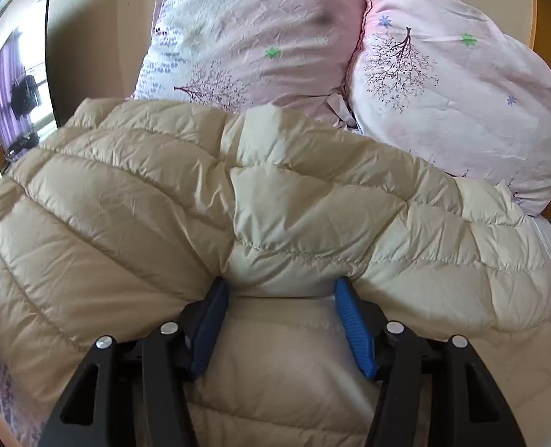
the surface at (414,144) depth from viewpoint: 326 mm
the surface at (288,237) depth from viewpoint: 103 mm
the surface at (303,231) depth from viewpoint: 103 mm
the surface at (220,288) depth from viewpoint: 99 mm
